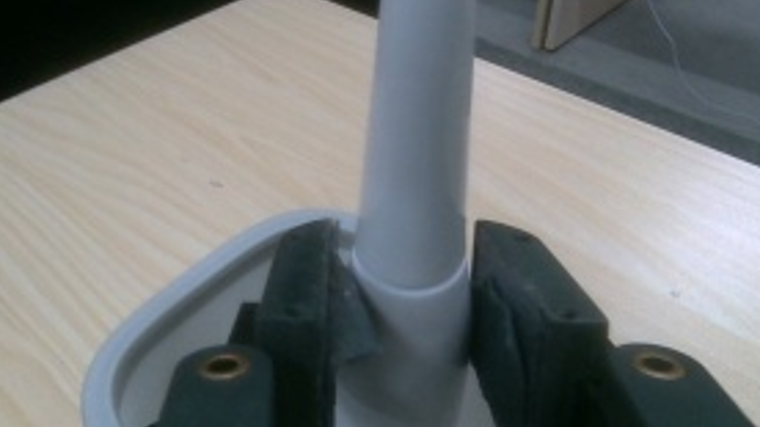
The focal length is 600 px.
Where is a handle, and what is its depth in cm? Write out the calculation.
Location: (425, 158)
Opposite edges: (356, 223), (463, 232)
Apparent size = sqrt((463 - 356)^2 + (232 - 223)^2) = 107 px
True size ≈ 1.5 cm
Depth = focal length * true size / apparent size = 600 * 1.5 / 107 = 8.4 cm
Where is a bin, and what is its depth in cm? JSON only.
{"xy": [166, 334], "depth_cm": 13.5}
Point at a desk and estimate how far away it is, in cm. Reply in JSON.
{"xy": [15, 216], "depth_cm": 32.9}
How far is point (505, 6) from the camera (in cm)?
224.7
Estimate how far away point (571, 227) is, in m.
0.307
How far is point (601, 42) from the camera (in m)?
2.020
